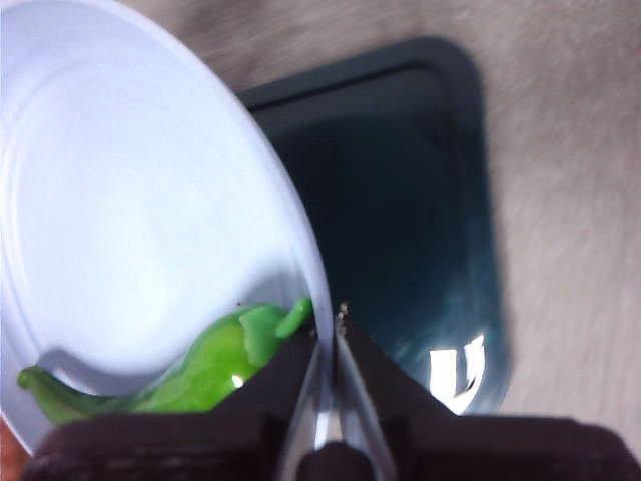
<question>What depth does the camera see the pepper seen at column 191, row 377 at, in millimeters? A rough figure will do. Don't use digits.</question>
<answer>one hundred forty-four millimetres</answer>
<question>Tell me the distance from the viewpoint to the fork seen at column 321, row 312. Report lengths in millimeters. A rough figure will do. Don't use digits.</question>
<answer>can't see any fork</answer>
